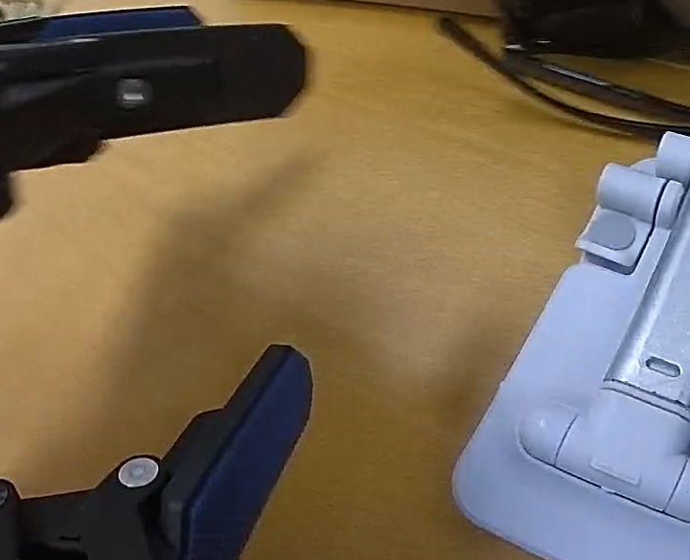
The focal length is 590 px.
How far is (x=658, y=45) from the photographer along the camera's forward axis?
150 mm

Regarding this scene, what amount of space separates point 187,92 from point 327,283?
3.56 inches

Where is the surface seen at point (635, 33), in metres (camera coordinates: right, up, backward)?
(0.084, 0.073, -0.147)

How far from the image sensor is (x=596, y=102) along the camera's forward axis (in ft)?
0.547

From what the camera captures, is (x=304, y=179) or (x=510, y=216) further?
(x=304, y=179)

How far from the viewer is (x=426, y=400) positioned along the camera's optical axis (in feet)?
0.471

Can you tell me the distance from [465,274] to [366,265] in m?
0.030

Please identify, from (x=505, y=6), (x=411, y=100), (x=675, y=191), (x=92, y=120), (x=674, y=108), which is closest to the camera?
(x=92, y=120)

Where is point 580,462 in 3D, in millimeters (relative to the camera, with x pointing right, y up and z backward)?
(43, -37, -104)

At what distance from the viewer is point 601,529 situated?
0.105 meters

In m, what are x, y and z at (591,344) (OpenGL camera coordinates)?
(0.054, -0.016, -0.123)

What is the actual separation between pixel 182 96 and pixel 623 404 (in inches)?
3.81

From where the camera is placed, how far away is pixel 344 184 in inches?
7.59

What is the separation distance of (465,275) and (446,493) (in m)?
0.059

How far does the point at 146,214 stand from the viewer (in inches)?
9.14

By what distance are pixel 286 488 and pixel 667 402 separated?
0.097m

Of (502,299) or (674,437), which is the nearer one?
(674,437)

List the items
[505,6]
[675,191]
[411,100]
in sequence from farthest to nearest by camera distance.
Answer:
[411,100] > [505,6] > [675,191]

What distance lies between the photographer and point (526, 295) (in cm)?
14.6

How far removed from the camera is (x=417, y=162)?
0.606 feet

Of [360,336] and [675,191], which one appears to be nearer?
[675,191]

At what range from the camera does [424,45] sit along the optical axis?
0.703 feet

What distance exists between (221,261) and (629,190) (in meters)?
0.132
